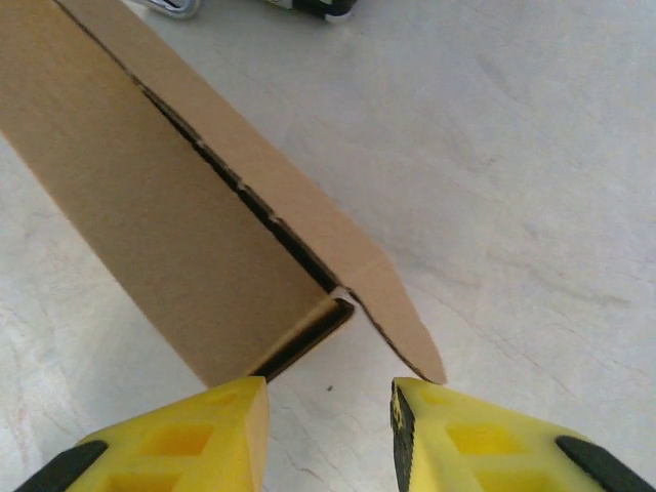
camera to the point at <524, 222> distance pls
Report lengths in cm.
26.4 centimeters
I'd like to know which is nearer the camera: the point at <344, 42> or the point at <178, 180>.
The point at <178, 180>
the camera and the point at <288, 281> less than 20 centimeters apart? (Y/N)
Y
Can you tell how far the point at <40, 407> is from the camera, in cm?
23.2 centimeters
Now find how far the point at <40, 407> is from the point at <288, 281>. Report lengths in cm.
22.2 centimeters
Not the pixel distance, the real one: how far is the point at <178, 180> from the point at <524, 222>, in cm?
23.2 centimeters
What's the distance from my viewpoint to the point at <324, 349>, in cm?
24.4 centimeters
Where along the depth axis is the point at <133, 394>, counting from the camera, in cm?
23.5 centimeters
